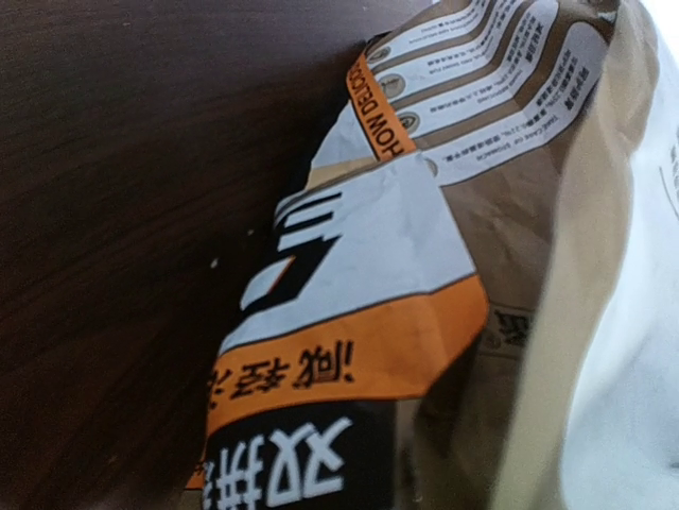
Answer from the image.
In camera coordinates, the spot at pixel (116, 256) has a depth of 9 centimetres.
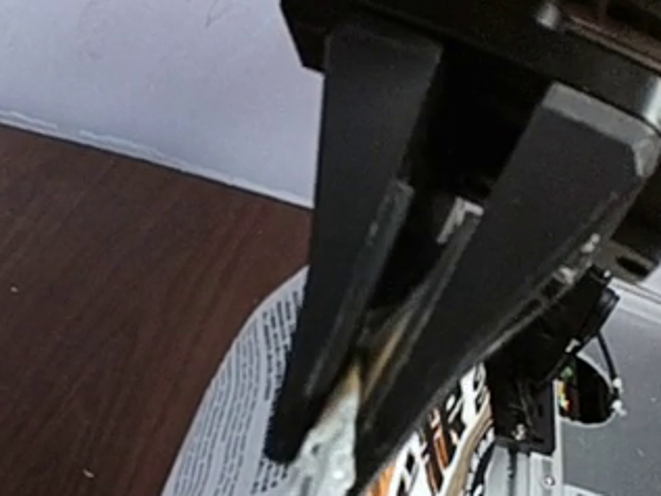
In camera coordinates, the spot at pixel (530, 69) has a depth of 11 centimetres.
